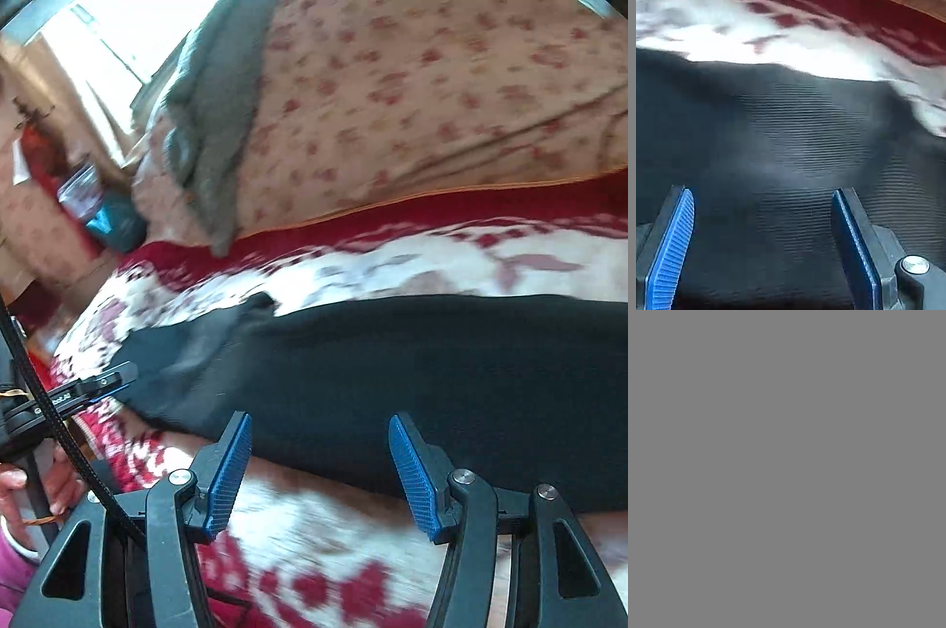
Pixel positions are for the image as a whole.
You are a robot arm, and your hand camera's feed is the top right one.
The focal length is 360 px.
Query: Determine whether the surface at (801, 297) is located at a distance greater than 300 mm from the camera.
Result: No
Query: What's the camera's distance to the black ribbed pants at pixel (743, 150)? No need to be exact.
Result: Roughly 180 mm from the viewpoint.
Query: Say how far the surface at (852, 121) is from the black ribbed pants at pixel (743, 150). No need to be exact.
Result: It's about 69 mm.
Query: Order the surface at (808, 12) and the surface at (832, 216) by distance to the camera: which is closest?
Result: The closer one is the surface at (832, 216).
Query: how far past the surface at (649, 254) is the surface at (729, 247), depth-wise
No need to be exact.
Result: The surface at (729, 247) is 69 mm farther back.
Query: distance camera the surface at (852, 121)
No need to be exact.
Result: Around 208 mm.
